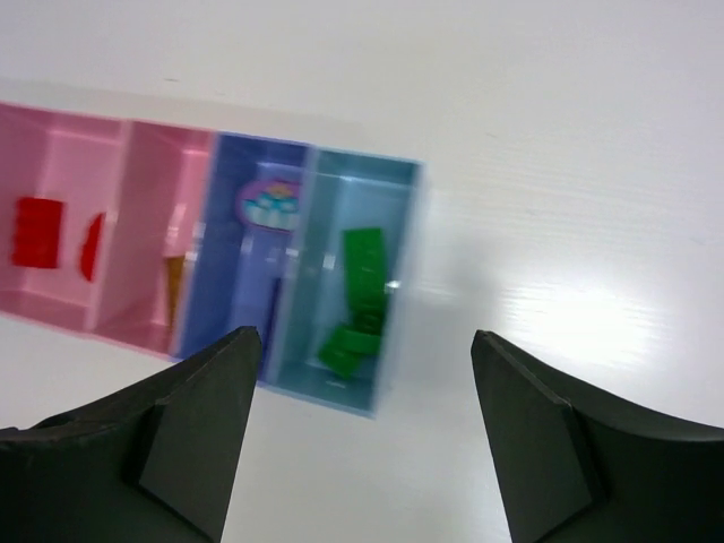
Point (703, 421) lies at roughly 0.31 meters from the camera.
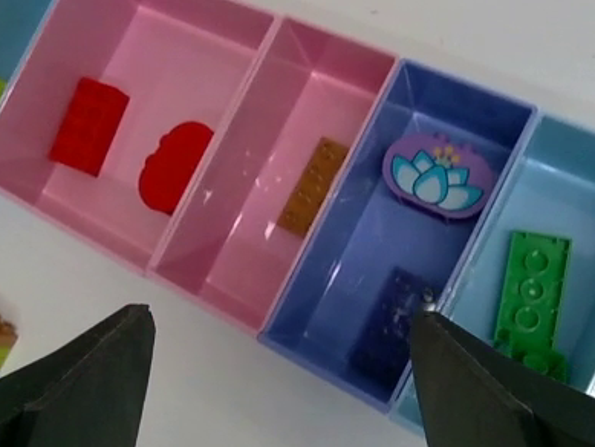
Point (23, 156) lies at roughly 0.41 meters from the camera.
